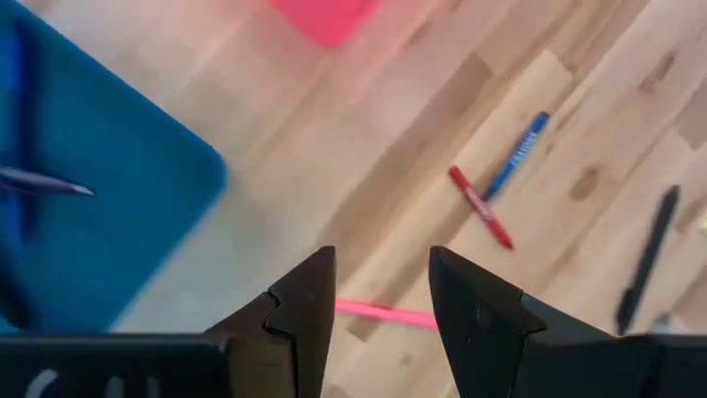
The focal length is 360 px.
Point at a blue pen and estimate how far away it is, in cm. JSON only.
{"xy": [538, 123], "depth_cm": 29.3}
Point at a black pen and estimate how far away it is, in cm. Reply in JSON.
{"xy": [668, 203], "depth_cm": 32.5}
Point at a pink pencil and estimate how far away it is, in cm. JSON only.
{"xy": [421, 320], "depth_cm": 29.0}
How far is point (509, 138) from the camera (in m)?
0.292
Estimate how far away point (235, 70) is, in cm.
24.8
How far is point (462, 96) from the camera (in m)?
0.281
